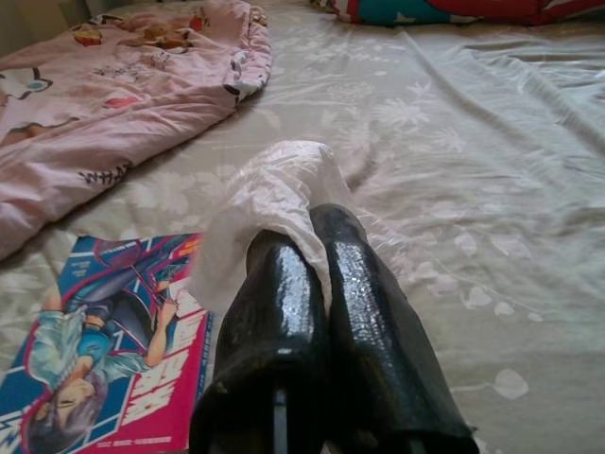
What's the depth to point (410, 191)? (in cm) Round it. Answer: 45
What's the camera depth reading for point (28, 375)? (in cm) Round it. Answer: 29
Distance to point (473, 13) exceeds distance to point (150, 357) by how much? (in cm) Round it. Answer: 58
